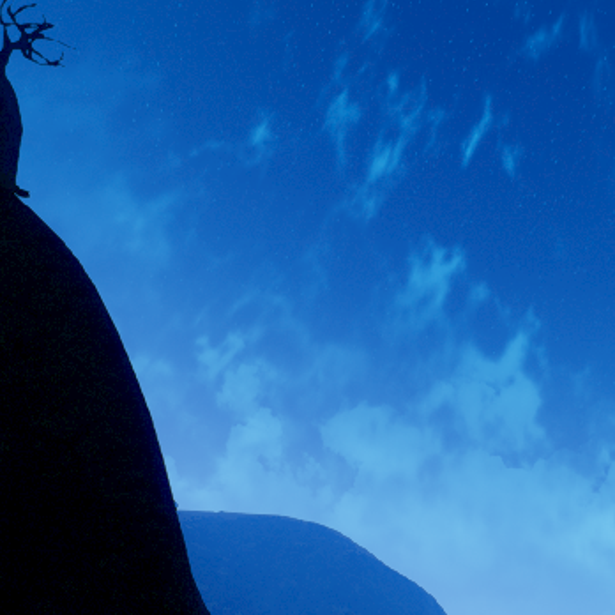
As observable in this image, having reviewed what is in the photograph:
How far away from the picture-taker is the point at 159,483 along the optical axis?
11.6 meters

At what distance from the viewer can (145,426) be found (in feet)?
40.7

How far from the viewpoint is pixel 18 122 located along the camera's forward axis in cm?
2526

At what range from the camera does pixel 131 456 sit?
1151cm

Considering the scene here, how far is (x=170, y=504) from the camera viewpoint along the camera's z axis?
1159cm

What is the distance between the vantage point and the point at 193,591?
1092cm

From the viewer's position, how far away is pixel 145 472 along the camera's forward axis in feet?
37.6

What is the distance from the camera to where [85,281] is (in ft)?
44.9

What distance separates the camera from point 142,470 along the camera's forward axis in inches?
450

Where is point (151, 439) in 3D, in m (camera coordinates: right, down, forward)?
(-3.04, 2.77, 12.29)
